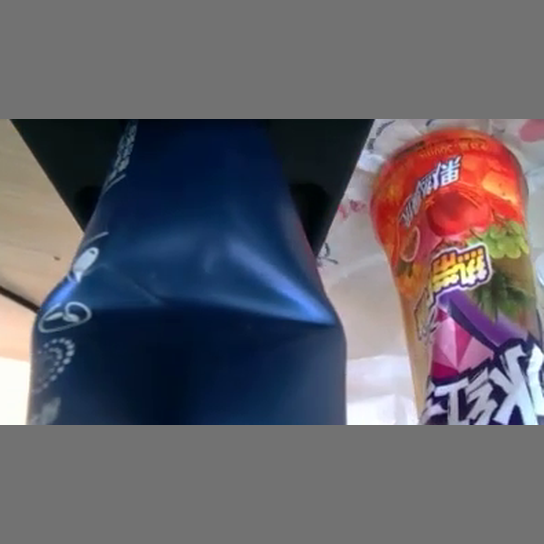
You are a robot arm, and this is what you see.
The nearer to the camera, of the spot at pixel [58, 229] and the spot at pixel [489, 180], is the spot at pixel [489, 180].
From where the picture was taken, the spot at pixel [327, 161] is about 78 millimetres away.
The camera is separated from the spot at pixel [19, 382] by 397 millimetres.
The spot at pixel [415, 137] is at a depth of 223 millimetres.
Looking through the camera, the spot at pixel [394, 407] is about 292 millimetres away.
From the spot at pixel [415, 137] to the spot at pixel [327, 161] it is 164 millimetres.
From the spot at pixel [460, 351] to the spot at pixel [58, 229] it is 266 millimetres.
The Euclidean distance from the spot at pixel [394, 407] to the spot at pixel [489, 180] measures 159 millimetres.
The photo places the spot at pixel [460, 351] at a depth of 156 millimetres.
